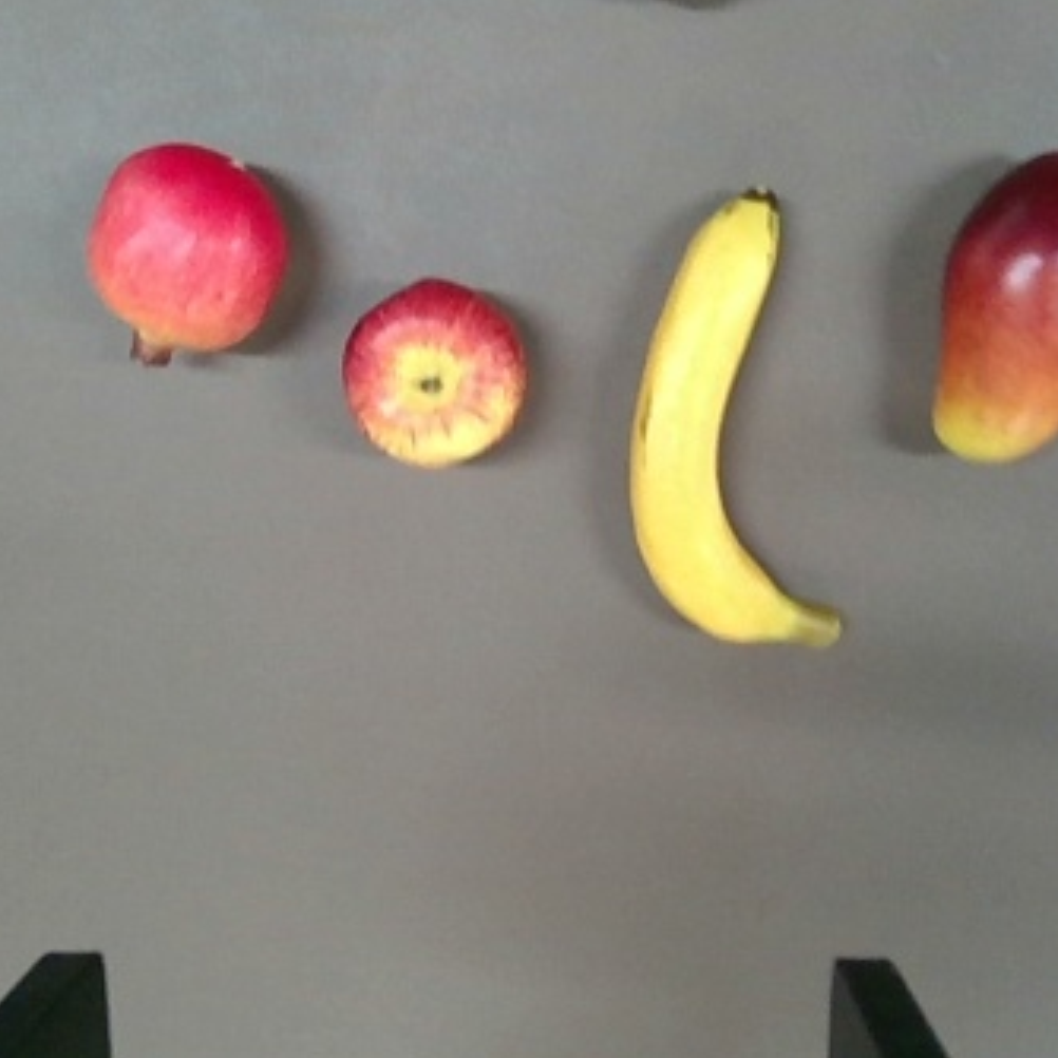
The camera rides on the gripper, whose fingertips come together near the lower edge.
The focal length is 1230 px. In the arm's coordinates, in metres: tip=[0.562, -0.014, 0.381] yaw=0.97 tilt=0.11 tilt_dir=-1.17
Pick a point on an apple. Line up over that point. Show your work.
Apple: at (432, 369)
Where the gripper would land: (572, 544)
Error right in the picture ≈ -0.050 m
Error up in the picture ≈ 0.080 m
Picture right, in the arm's axes = (cos(yaw), sin(yaw)) = (cos(0.97), sin(0.97)) = (0.565, 0.825)
Picture up, in the arm's axes = (-sin(yaw), cos(yaw)) = (-0.825, 0.565)
Move = error right * picture right + error up * picture up = -0.050 * (0.565, 0.825) + 0.080 * (-0.825, 0.565) = (-0.094, 0.004) m
Target = tip + move = (0.562, -0.014) + (-0.094, 0.004) = (0.468, -0.010) m
Length of the move = sqrt((-0.094)^2 + 0.004^2) = 0.094 m
Lined up to begin with (within 0.02 m)? 0.094 >= 0.02, so no
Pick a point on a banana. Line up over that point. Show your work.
Banana: at (714, 584)
Where the gripper would land: (572, 544)
Error right in the picture ≈ 0.060 m
Error up in the picture ≈ -0.012 m
Picture right, in the arm's axes = (cos(yaw), sin(yaw)) = (cos(0.97), sin(0.97)) = (0.565, 0.825)
Picture up, in the arm's axes = (-sin(yaw), cos(yaw)) = (-0.825, 0.565)
Move = error right * picture right + error up * picture up = 0.060 * (0.565, 0.825) + (-0.012) * (-0.825, 0.565) = (0.044, 0.043) m
Target = tip + move = (0.562, -0.014) + (0.044, 0.043) = (0.606, 0.029) m
Length of the move = sqrt(0.044^2 + 0.043^2) = 0.062 m
Lined up to begin with (within 0.02 m)? 0.062 >= 0.02, so no
